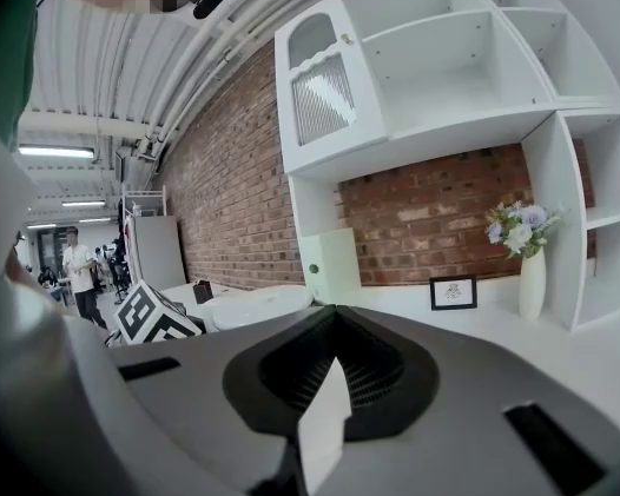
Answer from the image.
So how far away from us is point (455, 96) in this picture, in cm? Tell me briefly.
In this image, the depth of point (455, 96) is roughly 33.6 cm.
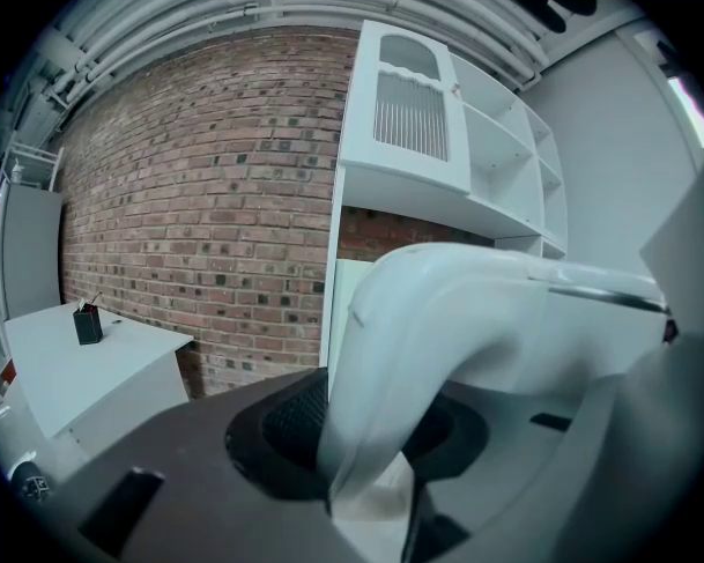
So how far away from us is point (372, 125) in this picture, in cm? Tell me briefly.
In this image, the depth of point (372, 125) is roughly 28.7 cm.
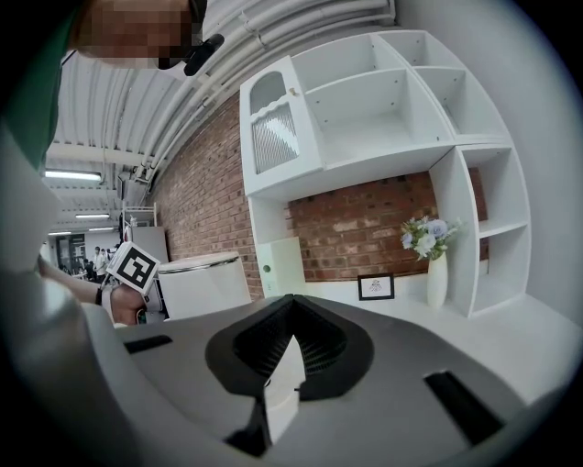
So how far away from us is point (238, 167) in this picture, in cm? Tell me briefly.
In this image, the depth of point (238, 167) is roughly 96.1 cm.
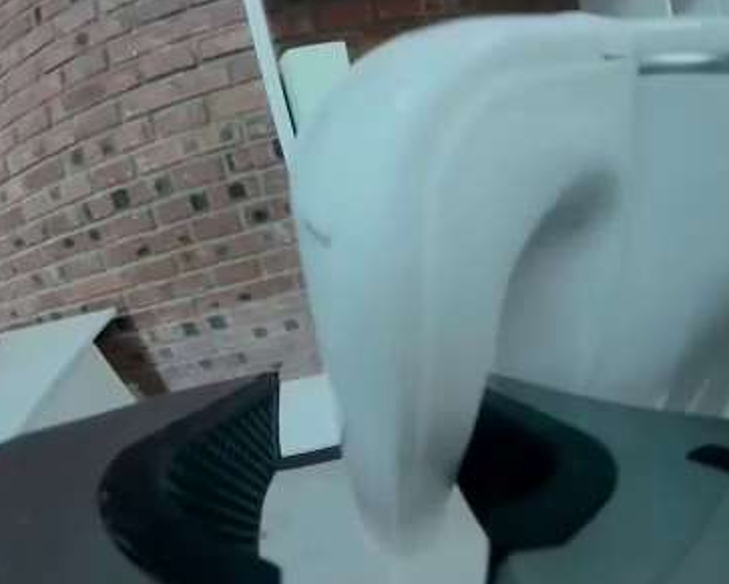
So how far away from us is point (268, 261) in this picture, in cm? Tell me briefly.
In this image, the depth of point (268, 261) is roughly 68.5 cm.
